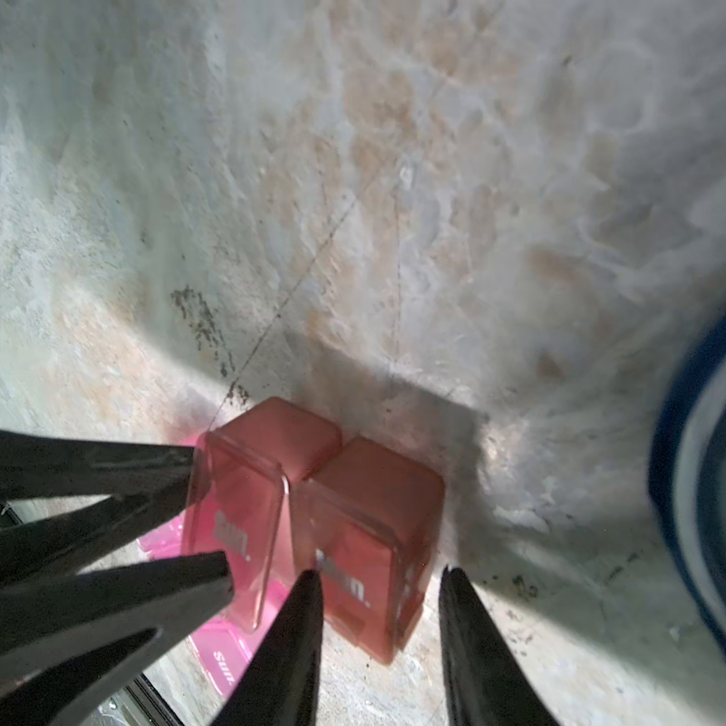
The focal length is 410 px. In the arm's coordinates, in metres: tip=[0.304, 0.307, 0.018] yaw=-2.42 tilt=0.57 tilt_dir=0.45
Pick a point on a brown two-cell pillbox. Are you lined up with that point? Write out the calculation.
Brown two-cell pillbox: at (365, 504)
Spot straight below the gripper: (374, 591)
Offset right in the picture ≈ 0.001 m
Offset up in the picture ≈ 0.025 m
Picture right, in the arm's axes = (cos(yaw), sin(yaw)) = (cos(-2.42), sin(-2.42)) = (-0.751, -0.661)
Picture up, in the arm's axes = (-sin(yaw), cos(yaw)) = (0.661, -0.751)
Move = offset right × picture right + offset up × picture up = 0.001 × (-0.751, -0.661) + 0.025 × (0.661, -0.751) = (0.016, -0.019) m
New position = tip + move = (0.304, 0.307) + (0.016, -0.019) = (0.320, 0.288) m
Distance to move = √(0.016² + (-0.019)²) = 0.025 m
Lined up (within 0.02 m)? 0.025 ≥ 0.02, so no
